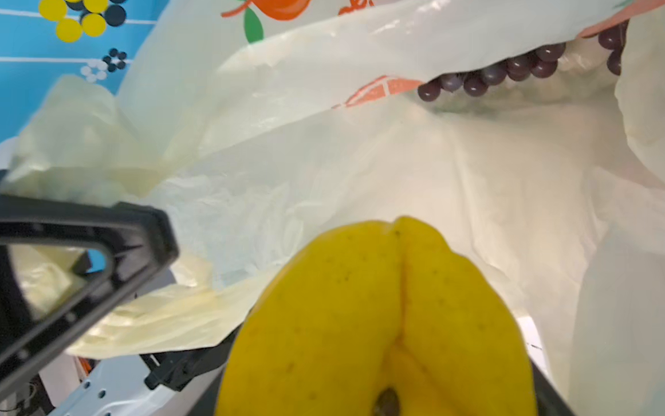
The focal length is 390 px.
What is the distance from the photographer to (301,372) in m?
0.073

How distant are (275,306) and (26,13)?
549 millimetres

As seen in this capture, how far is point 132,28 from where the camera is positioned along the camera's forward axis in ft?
1.771

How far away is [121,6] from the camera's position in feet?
1.685

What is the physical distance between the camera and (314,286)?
7.9 centimetres

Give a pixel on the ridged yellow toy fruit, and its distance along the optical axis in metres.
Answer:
(376, 325), 0.076 metres

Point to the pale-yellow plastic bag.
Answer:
[445,170]

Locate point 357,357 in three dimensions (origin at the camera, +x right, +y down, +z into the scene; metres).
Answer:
(0.005, 0.025, 0.074)

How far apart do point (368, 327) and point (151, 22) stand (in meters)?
0.613

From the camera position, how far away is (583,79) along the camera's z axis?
25.6 centimetres

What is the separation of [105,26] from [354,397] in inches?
23.42

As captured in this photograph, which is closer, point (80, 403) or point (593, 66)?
point (593, 66)

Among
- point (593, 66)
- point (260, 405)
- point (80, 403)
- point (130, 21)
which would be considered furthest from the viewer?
point (130, 21)

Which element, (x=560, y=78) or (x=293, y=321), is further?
(x=560, y=78)

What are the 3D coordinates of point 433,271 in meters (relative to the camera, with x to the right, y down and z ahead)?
(0.021, 0.012, 0.080)

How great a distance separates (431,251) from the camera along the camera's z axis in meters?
0.082

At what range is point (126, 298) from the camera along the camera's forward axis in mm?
138

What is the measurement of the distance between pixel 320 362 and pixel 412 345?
0.018 metres

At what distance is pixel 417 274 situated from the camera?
80 mm
